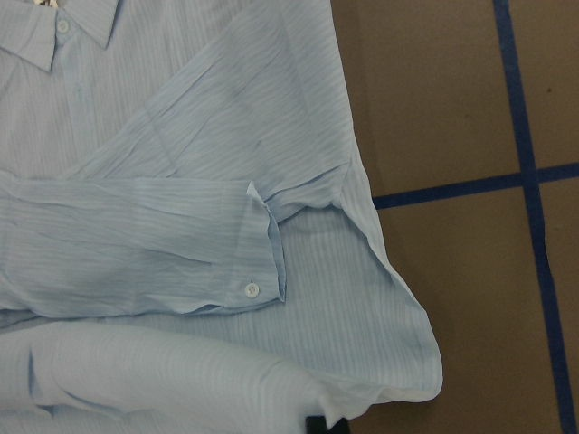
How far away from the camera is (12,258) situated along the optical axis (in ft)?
1.398

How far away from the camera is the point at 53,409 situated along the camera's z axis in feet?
1.159

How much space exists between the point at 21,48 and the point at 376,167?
380 mm

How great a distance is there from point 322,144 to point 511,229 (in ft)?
0.490

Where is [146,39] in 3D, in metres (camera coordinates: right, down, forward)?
(-0.132, -0.161, 0.381)

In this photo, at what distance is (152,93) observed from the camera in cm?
38.0

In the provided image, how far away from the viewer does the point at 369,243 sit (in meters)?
0.314

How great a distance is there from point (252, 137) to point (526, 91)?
20.6cm

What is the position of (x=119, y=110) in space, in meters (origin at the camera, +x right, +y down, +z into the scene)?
(-0.160, -0.098, 0.391)

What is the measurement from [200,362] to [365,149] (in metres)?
0.199

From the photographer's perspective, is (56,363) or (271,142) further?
(271,142)

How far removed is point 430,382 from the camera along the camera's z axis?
12.24 inches

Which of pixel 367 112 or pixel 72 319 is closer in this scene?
pixel 367 112

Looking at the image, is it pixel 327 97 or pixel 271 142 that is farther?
pixel 271 142

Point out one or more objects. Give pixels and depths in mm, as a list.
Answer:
- small white cuff button (251, 287): 354 mm

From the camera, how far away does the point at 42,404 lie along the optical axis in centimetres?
31.4

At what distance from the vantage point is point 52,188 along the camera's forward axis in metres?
0.415

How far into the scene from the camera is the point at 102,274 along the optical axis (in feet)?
1.304
